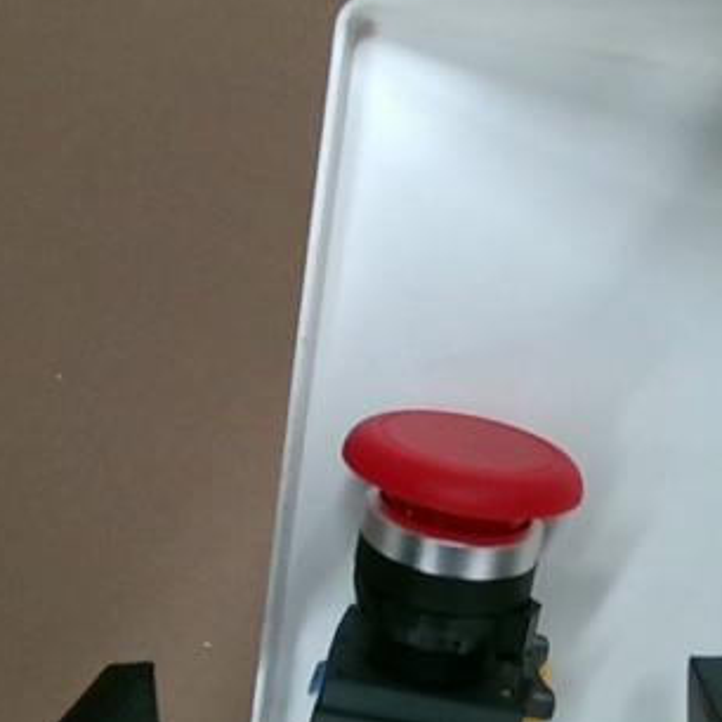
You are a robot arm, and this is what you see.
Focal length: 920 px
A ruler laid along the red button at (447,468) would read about 3.6cm.
